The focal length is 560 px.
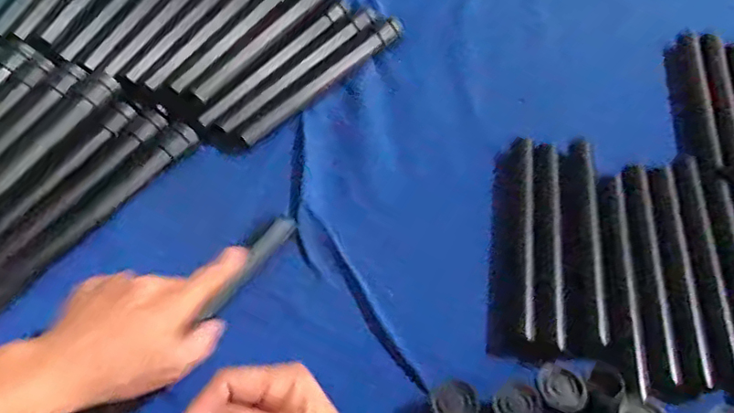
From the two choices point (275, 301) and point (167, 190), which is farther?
point (167, 190)

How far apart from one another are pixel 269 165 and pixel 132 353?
0.229 m

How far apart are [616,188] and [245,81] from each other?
0.394m

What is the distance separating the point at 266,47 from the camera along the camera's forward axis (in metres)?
0.632

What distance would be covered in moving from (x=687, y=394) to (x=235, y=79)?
0.508 metres

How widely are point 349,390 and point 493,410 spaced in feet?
0.378

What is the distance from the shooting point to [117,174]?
54.4 cm

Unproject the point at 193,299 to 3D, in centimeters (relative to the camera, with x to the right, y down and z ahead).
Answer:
(-13.3, 7.1, 43.2)

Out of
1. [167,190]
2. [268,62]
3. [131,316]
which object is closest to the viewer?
[131,316]

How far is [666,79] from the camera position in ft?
2.165

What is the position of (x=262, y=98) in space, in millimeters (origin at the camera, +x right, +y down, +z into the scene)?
(-113, -116, 608)

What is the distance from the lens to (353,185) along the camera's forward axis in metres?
0.544

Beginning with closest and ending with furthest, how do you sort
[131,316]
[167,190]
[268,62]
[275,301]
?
[131,316], [275,301], [167,190], [268,62]

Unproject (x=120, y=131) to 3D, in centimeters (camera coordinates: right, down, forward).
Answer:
(-24.6, -7.5, 56.5)

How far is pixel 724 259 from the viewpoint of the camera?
1.676ft

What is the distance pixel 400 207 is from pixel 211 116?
22.1 cm

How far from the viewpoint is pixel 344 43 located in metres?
0.662

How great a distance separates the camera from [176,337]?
1.385 ft

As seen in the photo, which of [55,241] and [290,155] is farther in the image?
[290,155]

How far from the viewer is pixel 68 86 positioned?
0.569 metres

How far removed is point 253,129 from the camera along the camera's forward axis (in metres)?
0.586

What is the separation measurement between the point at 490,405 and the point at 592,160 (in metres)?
0.276

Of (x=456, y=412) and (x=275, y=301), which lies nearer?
(x=456, y=412)
